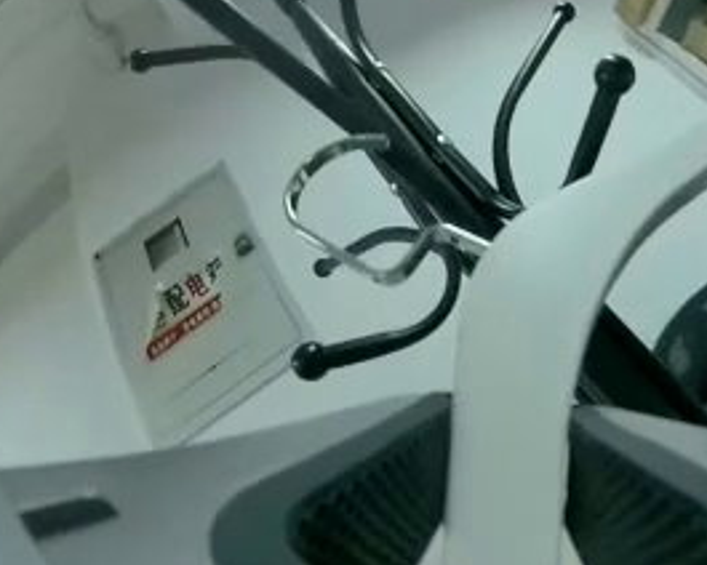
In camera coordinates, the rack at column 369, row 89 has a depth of 29.1cm.
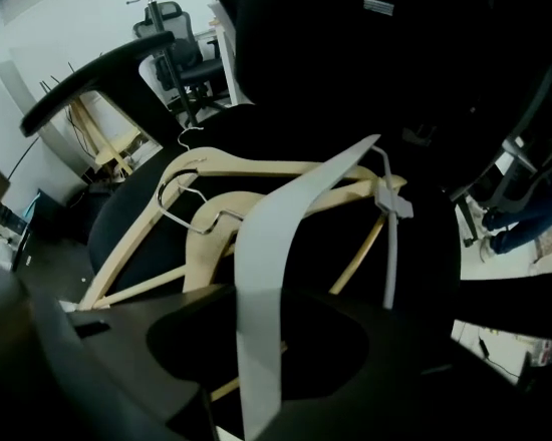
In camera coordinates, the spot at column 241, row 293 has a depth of 10.0cm.
